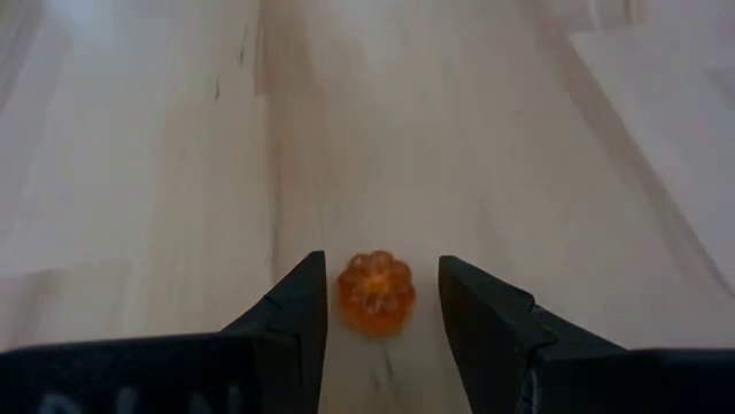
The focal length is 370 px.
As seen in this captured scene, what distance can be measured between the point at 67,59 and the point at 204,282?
13.8 centimetres

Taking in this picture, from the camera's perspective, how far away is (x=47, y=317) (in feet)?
0.37

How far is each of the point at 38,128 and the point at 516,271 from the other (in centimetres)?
19.3

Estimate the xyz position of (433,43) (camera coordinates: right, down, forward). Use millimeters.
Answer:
(29, -76, 169)

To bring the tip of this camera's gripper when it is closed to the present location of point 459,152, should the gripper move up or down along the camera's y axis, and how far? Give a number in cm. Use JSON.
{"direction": "up", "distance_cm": 4.1}

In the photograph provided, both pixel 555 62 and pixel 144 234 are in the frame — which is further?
pixel 555 62

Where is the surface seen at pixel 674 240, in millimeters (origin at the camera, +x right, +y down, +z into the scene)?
(100, 10, 120)

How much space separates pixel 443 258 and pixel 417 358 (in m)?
0.03

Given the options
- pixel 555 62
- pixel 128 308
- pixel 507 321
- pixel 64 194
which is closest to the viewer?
pixel 507 321

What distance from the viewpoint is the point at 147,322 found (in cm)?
11.3

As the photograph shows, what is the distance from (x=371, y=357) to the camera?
106 millimetres

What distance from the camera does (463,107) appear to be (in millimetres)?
150

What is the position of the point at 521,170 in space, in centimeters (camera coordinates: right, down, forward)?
(5.5, -1.4, 13.5)

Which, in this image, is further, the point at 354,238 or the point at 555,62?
the point at 555,62

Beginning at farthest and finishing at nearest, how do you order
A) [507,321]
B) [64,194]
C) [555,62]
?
[555,62]
[64,194]
[507,321]

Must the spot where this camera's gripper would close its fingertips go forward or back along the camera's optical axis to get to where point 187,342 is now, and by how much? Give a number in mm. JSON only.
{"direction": "back", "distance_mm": 74}

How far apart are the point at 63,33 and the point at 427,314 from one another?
0.21 m

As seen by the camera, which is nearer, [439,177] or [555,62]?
[439,177]

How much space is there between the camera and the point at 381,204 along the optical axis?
0.13 meters

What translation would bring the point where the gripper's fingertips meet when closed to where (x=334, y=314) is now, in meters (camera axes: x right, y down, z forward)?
(-0.021, 0.012, 0.003)

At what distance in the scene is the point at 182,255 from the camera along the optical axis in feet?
0.40

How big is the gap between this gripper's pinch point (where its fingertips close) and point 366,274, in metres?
0.01

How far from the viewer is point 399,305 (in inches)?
4.18

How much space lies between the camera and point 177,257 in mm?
122

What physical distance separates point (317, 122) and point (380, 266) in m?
0.07

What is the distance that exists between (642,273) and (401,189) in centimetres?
8.1

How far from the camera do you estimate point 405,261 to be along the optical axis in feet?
0.39
